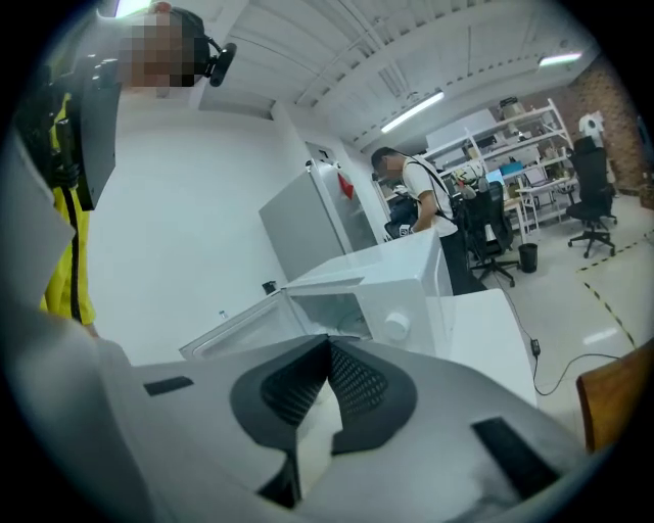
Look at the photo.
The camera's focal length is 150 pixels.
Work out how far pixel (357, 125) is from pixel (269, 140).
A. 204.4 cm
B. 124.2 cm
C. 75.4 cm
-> A
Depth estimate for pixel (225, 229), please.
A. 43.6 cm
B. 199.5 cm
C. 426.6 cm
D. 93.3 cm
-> D
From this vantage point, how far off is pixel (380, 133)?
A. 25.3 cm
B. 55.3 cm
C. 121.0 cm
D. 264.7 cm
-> D
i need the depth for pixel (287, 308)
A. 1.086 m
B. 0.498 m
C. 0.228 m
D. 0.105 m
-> B
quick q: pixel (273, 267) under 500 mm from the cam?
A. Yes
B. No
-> B
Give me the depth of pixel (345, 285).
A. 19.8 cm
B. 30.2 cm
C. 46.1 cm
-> B
